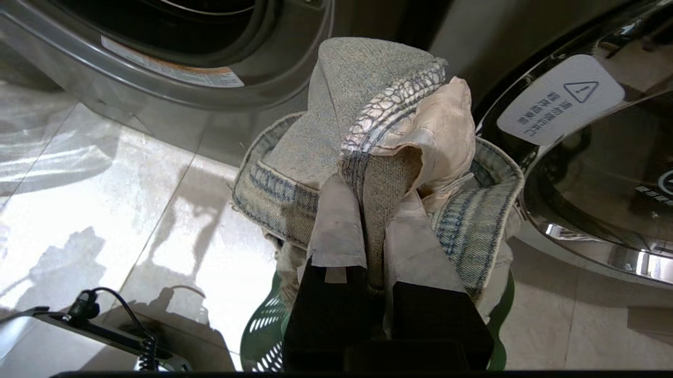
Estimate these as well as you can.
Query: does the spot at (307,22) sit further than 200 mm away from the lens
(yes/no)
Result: yes
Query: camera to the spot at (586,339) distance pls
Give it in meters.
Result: approx. 0.806 m
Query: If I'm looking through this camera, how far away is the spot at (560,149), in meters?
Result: approx. 0.339 m
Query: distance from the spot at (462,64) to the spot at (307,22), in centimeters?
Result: approx. 18.1 cm
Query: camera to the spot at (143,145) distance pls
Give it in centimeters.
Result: approx. 85.2 cm
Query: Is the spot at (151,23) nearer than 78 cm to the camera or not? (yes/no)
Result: yes
